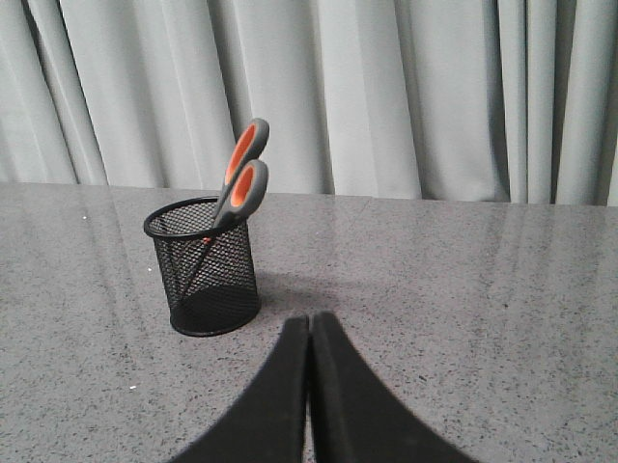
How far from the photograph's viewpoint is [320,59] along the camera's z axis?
66.6 centimetres

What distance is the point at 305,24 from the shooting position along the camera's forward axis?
2.140ft

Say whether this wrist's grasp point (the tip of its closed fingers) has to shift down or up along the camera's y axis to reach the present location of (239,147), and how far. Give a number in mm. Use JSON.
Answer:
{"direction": "up", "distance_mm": 92}

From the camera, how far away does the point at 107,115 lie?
0.788 m

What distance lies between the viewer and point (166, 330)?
417 millimetres

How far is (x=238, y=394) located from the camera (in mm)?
335

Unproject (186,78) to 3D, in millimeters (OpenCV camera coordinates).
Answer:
(-185, -211, 700)

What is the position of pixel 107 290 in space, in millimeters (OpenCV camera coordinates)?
(-212, 72, 493)

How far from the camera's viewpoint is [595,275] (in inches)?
17.25

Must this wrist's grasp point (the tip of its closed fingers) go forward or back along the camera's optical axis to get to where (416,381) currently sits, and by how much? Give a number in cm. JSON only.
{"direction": "forward", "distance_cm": 21.4}

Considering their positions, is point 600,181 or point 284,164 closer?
point 600,181

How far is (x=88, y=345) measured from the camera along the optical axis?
0.407 m

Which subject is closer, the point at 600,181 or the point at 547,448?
the point at 547,448

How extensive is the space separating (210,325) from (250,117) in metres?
0.409

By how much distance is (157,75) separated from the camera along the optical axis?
2.540ft

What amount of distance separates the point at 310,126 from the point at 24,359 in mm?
457

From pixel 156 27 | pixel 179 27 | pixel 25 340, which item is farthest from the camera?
pixel 156 27

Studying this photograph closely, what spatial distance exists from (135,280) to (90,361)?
135mm

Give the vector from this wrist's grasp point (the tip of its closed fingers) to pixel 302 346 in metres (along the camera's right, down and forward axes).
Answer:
(-0.003, -0.007, -0.023)

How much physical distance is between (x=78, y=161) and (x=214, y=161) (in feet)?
0.960

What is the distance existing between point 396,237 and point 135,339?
29.9 cm

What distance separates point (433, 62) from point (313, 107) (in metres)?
0.175

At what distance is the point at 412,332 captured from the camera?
1.257ft

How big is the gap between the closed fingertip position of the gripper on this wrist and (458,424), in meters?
0.220

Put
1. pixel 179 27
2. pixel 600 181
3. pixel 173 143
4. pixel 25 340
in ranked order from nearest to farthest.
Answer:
1. pixel 25 340
2. pixel 600 181
3. pixel 179 27
4. pixel 173 143

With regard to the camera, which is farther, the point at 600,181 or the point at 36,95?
the point at 36,95

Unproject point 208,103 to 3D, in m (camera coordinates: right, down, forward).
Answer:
(-0.157, -0.177, 0.712)
